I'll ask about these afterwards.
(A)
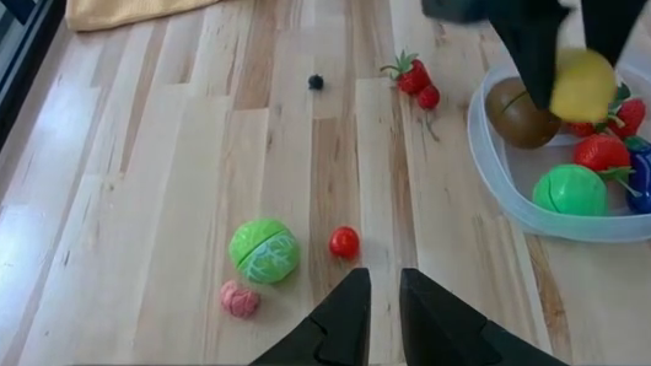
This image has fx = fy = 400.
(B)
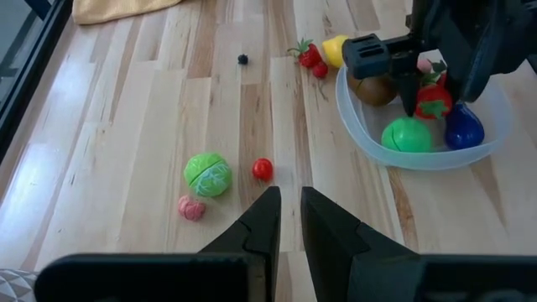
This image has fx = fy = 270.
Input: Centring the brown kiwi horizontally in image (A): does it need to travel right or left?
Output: Left.
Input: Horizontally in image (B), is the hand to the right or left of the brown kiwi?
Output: Left.
